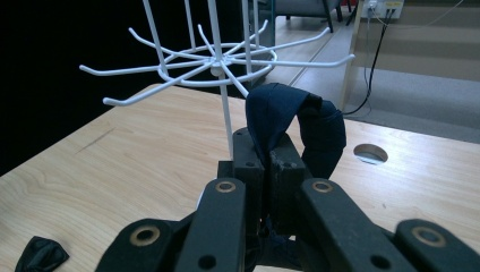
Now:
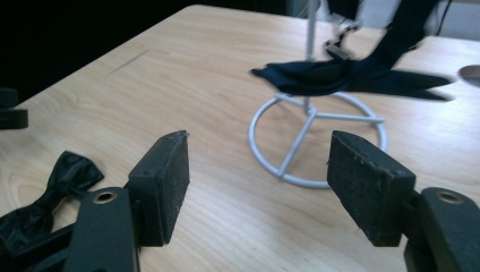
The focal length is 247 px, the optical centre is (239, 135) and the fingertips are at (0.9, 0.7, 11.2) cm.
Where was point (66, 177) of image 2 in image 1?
[33, 262]
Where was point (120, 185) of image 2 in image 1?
[84, 264]
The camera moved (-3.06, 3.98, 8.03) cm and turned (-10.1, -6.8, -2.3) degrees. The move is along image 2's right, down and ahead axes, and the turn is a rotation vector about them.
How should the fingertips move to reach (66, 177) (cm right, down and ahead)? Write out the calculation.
Match in image 1: (33, 262)
Lens distortion: small
With the camera's turn undone = (33, 262) rotated by (10.1, 6.8, 2.3) degrees = (86, 197)
Parallax in x = 86 - 66 = 20 px
Pixels from centre = 86 - 239 = -153 px
Depth = (focal length * move right - pixels from centre * move ahead) / parallax = (247 * (-3.06) - (-153) * 8.03) / 20 = (-755.82 - (-1228.59)) / 20 = 472.77 / 20 = 23.6 cm
Right of the camera ~ -16.7 cm
Down from the camera ~ 4.0 cm
Offset = (right, down, depth) - fingertips = (-16.7, 4.0, 23.6) - (0.9, 0.7, 11.2) = (-17.6, 3.3, 12.4) cm
Between the fingers? no
